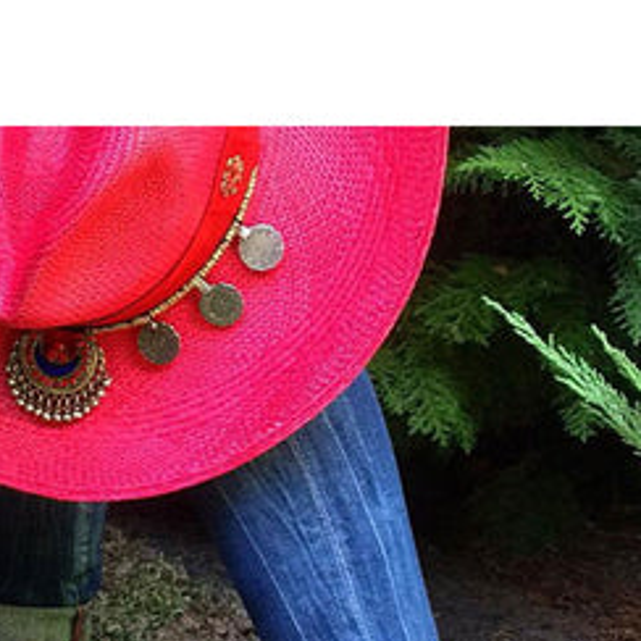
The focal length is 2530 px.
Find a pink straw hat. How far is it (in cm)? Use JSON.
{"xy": [85, 285], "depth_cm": 130.8}
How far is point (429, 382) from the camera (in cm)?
213.9
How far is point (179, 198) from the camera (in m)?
1.30
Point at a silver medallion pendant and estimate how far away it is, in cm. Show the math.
Position in the image: (56, 374)
Endpoints: (6, 366), (109, 384)
Size in pixels = sqrt((109 - 6)^2 + (384 - 366)^2) = 105 px
True size ≈ 5.7 cm
Depth = focal length * true size / size in pixels = 2530 * 5.7 / 105 = 137.3 cm
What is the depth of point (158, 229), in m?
1.31
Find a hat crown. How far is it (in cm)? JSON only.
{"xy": [64, 211], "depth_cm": 127.7}
